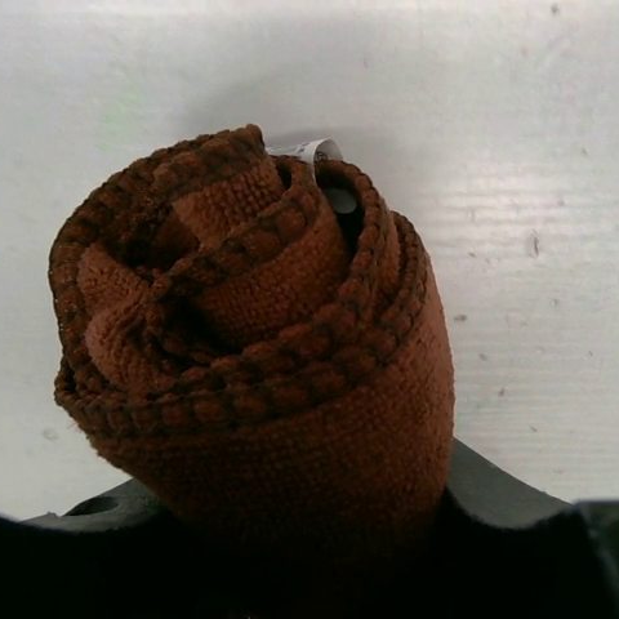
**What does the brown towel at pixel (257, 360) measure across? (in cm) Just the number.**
5.1

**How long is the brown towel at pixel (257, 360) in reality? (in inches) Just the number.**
2.8

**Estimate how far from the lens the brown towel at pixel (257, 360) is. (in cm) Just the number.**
6.3

